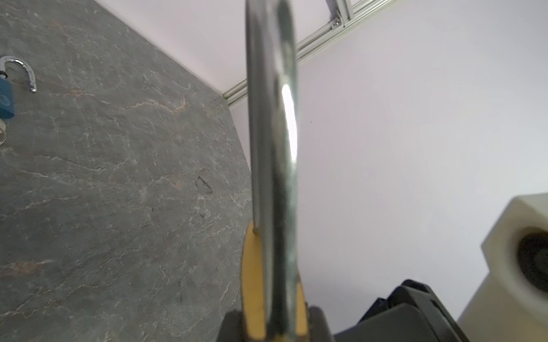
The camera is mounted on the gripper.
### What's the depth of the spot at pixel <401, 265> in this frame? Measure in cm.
66.8

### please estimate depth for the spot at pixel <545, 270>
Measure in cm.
9.7

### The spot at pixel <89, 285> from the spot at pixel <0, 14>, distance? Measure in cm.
29.2

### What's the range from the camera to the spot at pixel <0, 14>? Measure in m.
0.315

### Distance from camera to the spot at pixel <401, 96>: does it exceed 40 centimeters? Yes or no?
Yes

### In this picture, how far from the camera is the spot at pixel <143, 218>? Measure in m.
0.381

